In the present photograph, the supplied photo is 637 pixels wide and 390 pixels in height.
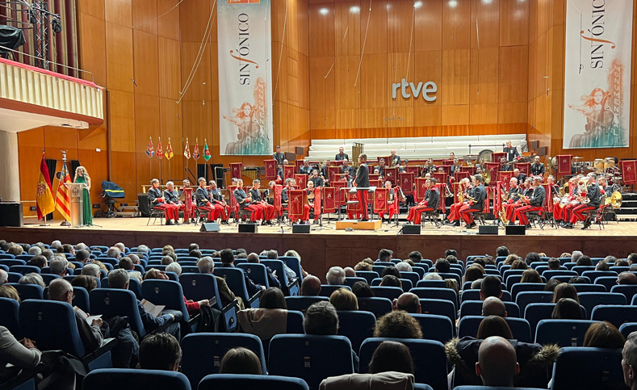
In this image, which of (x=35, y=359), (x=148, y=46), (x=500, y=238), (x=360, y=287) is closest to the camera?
(x=35, y=359)

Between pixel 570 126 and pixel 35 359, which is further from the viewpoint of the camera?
pixel 570 126

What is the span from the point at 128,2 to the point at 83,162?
5.74 metres

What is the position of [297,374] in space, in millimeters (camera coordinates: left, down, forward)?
(109, 960, 2663)

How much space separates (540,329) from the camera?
113 inches

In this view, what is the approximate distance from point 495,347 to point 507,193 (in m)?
10.4

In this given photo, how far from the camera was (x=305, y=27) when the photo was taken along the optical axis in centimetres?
2142

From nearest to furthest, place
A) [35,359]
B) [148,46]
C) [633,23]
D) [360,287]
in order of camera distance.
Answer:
1. [35,359]
2. [360,287]
3. [633,23]
4. [148,46]

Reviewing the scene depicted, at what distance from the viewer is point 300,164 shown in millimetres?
17855

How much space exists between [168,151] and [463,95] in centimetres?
1198

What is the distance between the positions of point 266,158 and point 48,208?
27.1ft

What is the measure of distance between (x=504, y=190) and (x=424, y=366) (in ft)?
32.4

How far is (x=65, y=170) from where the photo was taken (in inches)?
482

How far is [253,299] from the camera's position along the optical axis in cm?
493

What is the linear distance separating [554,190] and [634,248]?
338 cm

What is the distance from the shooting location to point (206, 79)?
1943 centimetres

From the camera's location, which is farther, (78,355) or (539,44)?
(539,44)

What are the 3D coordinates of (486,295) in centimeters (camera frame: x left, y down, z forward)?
(-136, 81, 389)

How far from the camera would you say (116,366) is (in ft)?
11.5

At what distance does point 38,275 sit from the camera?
430 cm

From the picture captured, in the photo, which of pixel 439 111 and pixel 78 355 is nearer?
pixel 78 355

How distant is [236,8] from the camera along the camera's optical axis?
19.0 metres

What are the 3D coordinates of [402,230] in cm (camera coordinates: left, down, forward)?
(-153, 65, 885)
